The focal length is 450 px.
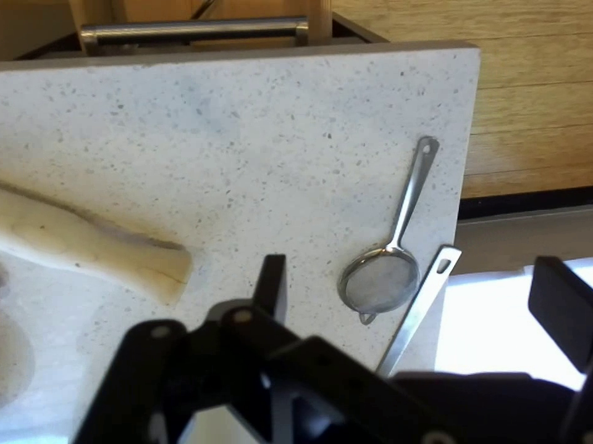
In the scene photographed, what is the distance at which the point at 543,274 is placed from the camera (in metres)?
0.147

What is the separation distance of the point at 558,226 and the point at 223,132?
4.778ft

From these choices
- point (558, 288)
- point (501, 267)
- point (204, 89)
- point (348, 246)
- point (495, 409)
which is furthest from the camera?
point (501, 267)

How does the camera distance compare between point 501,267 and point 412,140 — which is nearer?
point 412,140

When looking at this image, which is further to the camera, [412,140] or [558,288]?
[412,140]

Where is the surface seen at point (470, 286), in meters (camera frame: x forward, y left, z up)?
(1.211, -0.475, -0.176)

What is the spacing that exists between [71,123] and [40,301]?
154 millimetres

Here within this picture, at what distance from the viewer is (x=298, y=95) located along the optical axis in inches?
12.49

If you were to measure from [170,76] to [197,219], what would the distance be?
10.7cm

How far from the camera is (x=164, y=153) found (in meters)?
0.326

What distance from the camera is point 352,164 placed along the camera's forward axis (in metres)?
0.349

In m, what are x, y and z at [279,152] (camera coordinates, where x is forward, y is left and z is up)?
(0.336, 0.012, 0.051)

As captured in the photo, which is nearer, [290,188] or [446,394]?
[446,394]

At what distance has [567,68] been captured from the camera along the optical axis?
4.317 feet

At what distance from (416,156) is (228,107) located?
14.7 centimetres

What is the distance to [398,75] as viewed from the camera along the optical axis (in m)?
0.319

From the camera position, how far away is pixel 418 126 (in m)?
0.340

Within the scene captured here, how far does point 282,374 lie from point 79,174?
28.4 centimetres

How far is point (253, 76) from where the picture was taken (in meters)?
0.307

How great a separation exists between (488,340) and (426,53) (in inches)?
40.23

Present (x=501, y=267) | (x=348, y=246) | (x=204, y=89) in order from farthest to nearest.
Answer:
(x=501, y=267)
(x=348, y=246)
(x=204, y=89)

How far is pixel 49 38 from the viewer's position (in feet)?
1.832

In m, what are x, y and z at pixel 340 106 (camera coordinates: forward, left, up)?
(0.325, -0.032, 0.083)
